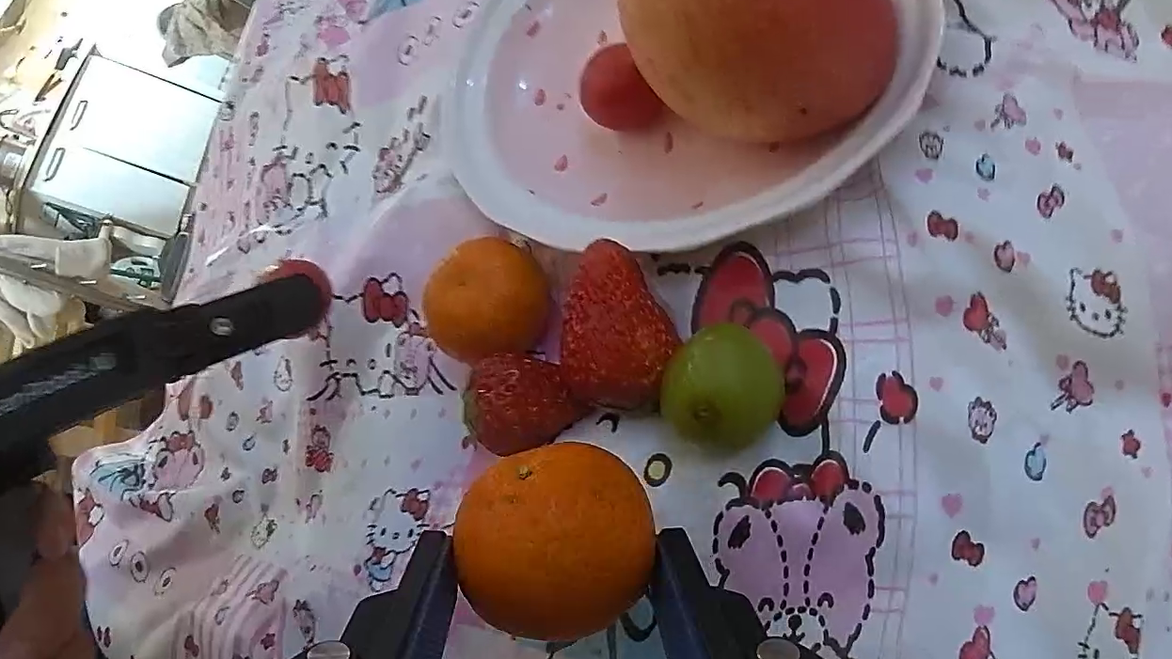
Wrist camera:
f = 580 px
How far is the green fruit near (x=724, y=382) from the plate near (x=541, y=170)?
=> about 0.124 meters
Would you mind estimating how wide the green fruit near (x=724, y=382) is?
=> about 0.030 meters
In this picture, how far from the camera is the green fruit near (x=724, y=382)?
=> about 0.131 meters
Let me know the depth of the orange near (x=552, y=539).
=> about 0.106 meters
